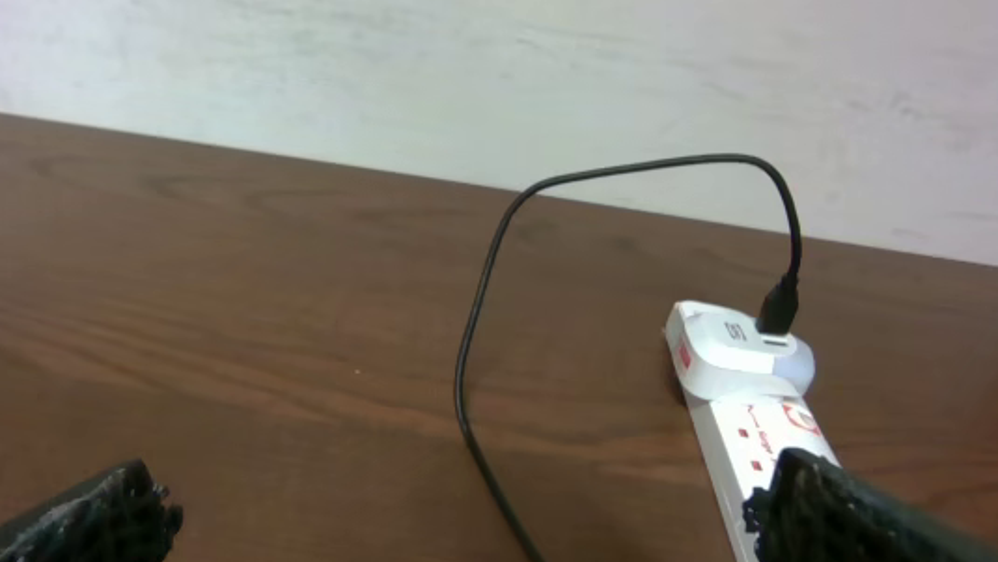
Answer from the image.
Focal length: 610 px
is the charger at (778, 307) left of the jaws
No
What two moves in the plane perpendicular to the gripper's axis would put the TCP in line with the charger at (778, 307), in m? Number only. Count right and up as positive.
[+0.186, -0.079]
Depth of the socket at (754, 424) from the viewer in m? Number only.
0.320
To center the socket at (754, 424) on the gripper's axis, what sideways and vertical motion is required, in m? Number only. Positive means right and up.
[+0.161, -0.126]
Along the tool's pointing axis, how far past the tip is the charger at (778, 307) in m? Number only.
0.238
